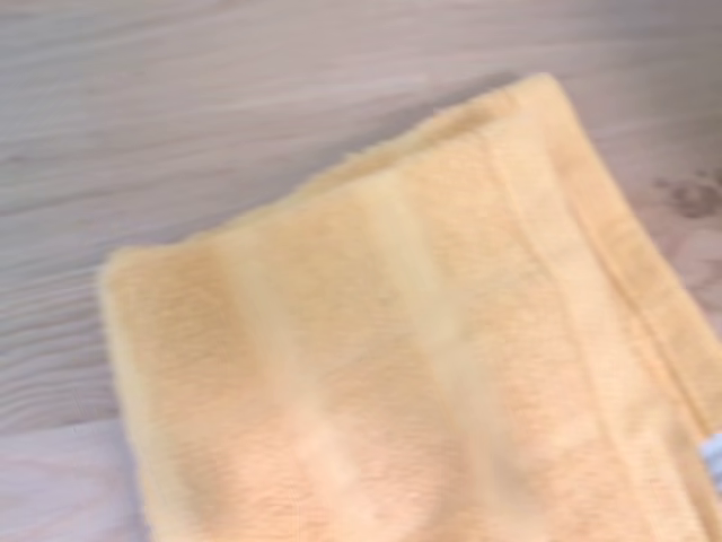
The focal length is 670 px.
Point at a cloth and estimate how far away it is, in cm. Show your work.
Location: (395, 363)
Edge pixels: (103, 308), (697, 308)
Apparent size = 697 − 103 = 594 px
Real size ≈ 20.5 cm
Distance = focal length × real size / apparent size = 670 × 20.5 / 594 = 23.1 cm
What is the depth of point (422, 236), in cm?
24.1
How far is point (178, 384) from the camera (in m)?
0.222
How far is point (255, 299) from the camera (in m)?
0.231
